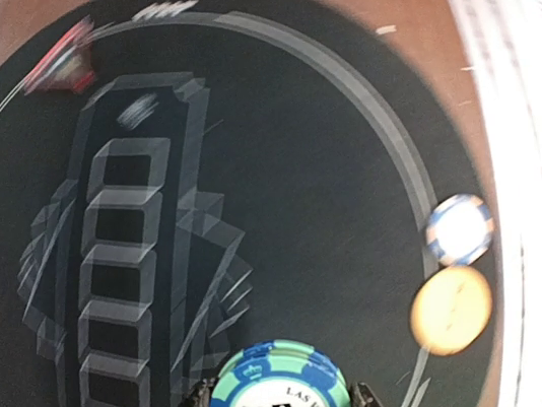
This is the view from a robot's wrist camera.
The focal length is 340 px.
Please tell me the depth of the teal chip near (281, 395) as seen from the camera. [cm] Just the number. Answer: 7.9
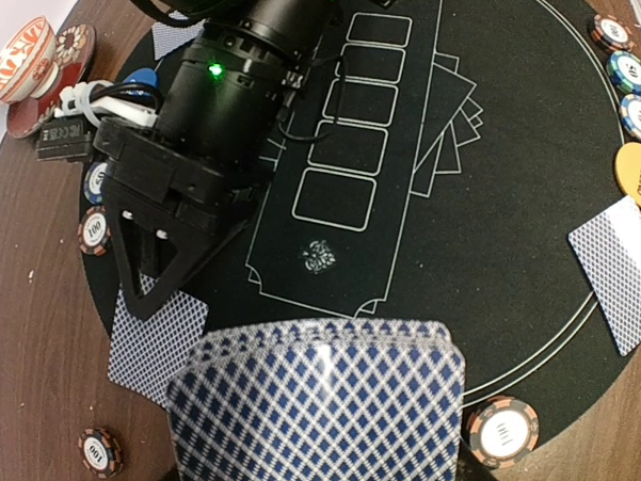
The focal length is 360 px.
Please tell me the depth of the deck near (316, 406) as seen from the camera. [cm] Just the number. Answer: 6.2
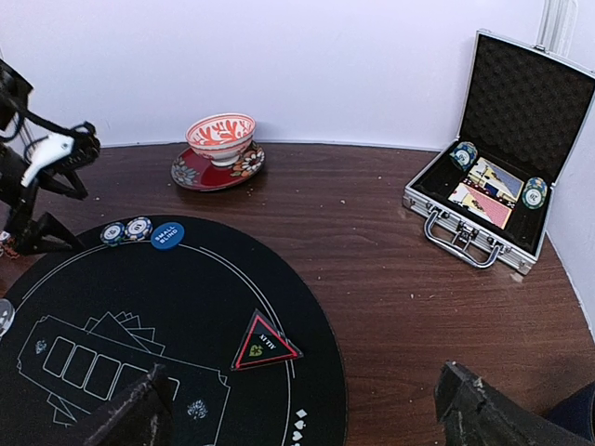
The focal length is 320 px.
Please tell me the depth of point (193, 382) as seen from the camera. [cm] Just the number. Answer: 25.9
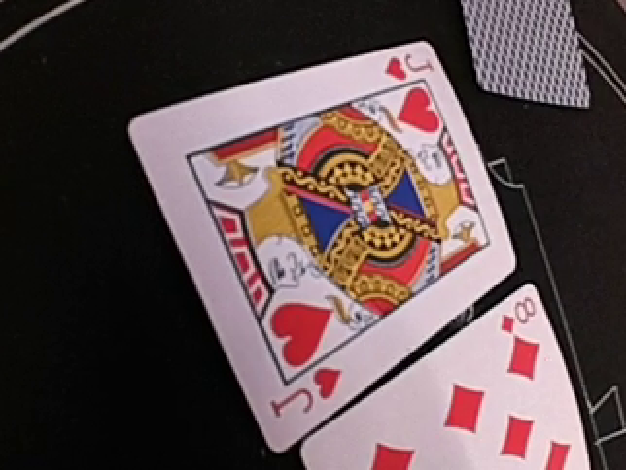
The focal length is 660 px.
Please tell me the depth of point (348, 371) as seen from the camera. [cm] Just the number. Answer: 12.3
